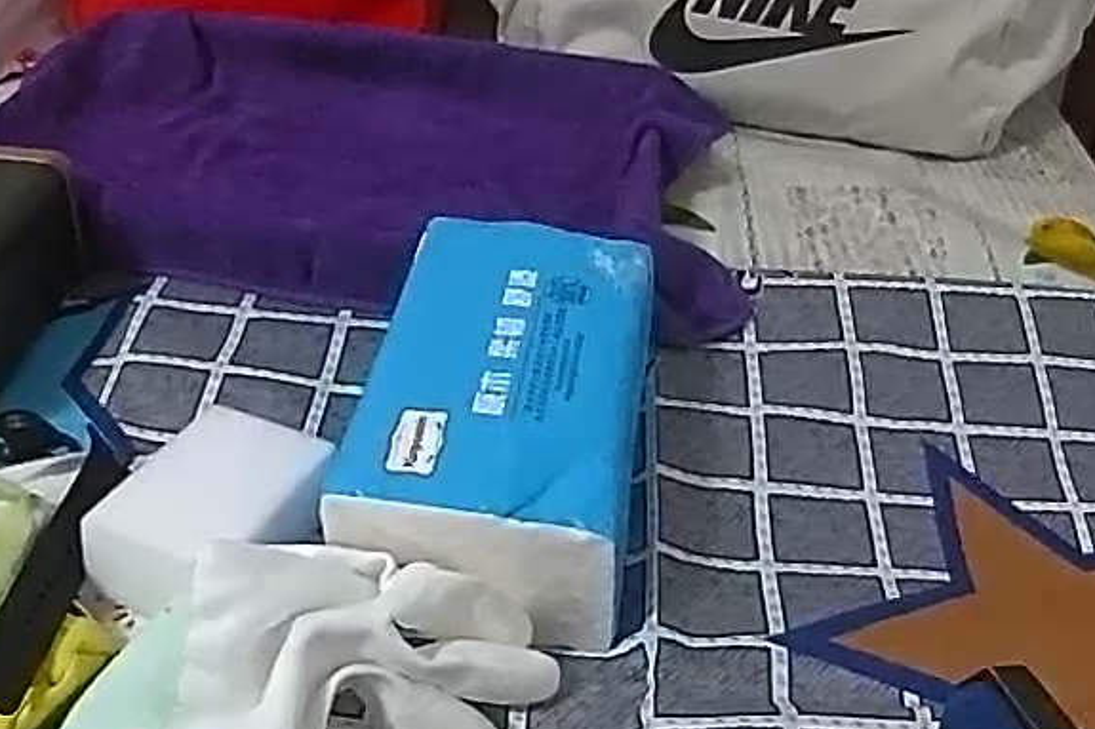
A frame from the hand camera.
Which way do you tap the white sponge block at <242, 476>, right or left in this view, to close the gap between it and the blue tissue pack?
right
Suppose the white sponge block at <242, 476> gets towed away from the blue tissue pack. Which side of the white sponge block at <242, 476> is at the front, right or left?
left
